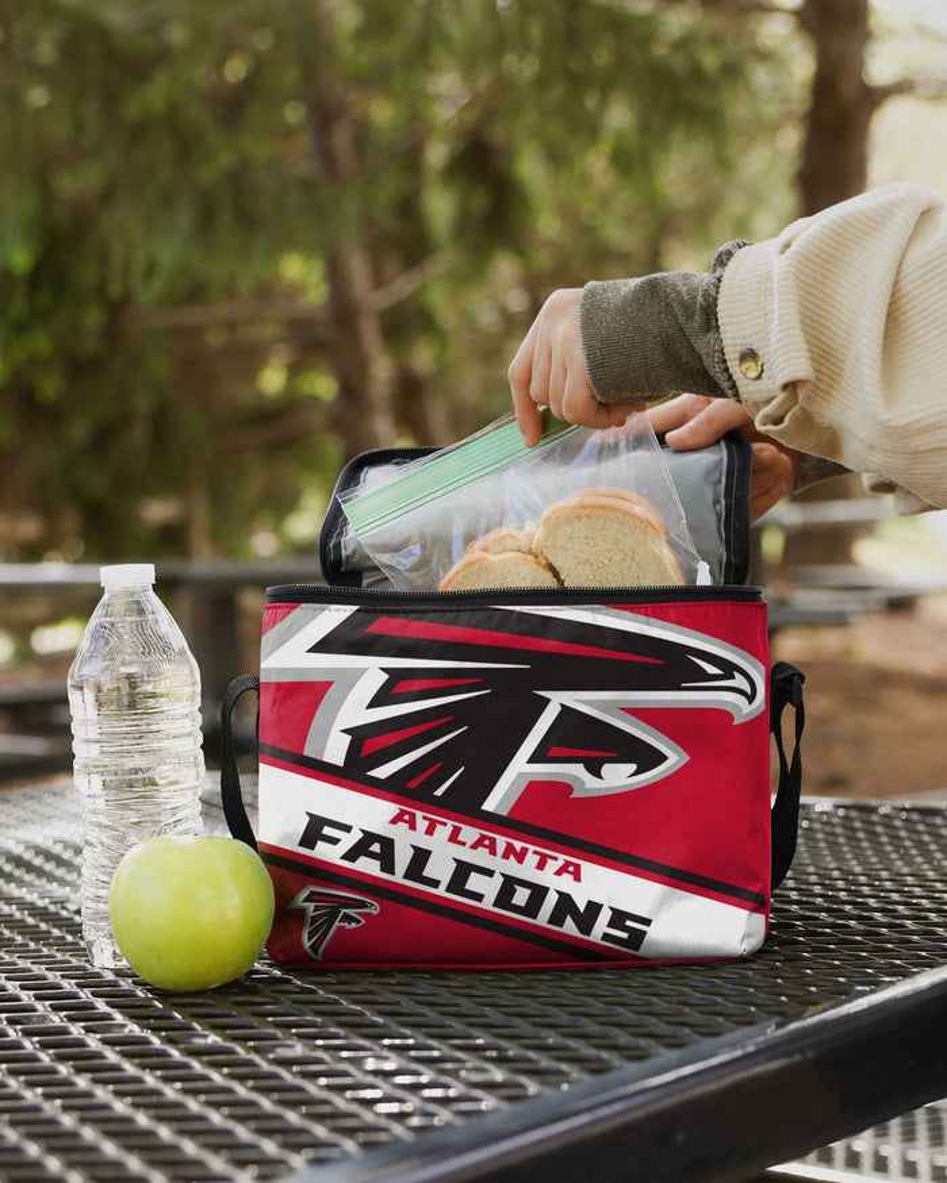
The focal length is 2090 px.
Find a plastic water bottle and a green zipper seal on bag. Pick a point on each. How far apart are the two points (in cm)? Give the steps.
Plastic water bottle: at (131, 737), depth: about 116.2 cm
Green zipper seal on bag: at (448, 473), depth: about 107.3 cm
Offset across the image: about 22.7 cm
Depth offset = 116.2 - 107.3 = 8.9 cm
Distance = sqrt(offset across the image^2 + depth offset^2) = sqrt(22.7^2 + 8.9^2) = 24.4 cm
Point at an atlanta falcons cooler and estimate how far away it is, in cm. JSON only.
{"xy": [518, 775], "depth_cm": 96.8}
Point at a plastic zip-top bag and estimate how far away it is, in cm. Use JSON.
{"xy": [528, 511], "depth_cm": 105.2}
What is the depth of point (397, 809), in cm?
97.7
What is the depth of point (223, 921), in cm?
94.9
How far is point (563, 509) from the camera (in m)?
1.031
